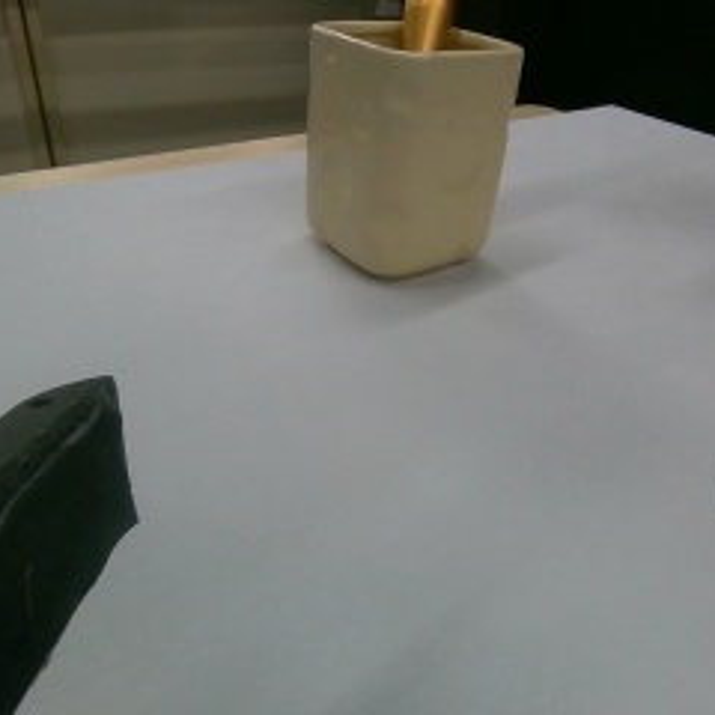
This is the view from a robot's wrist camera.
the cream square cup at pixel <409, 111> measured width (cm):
9.8
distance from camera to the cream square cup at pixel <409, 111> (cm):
27.6
